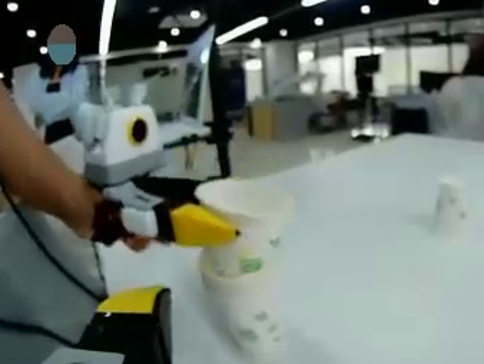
What's the camera's distance to the spot at pixel (245, 112)? [m] -> around 6.26 m
Find the depth of the spot at pixel (467, 7). [m] -> around 3.63 m
When you look at this photo, can you tell me which of the two, the spot at pixel (464, 265) or the spot at pixel (334, 96), is positioned farther away from the camera that took it? -> the spot at pixel (334, 96)
I need the depth offset of the spot at pixel (321, 96) relative to the spot at pixel (427, 79), please. [m] -> around 1.35 m
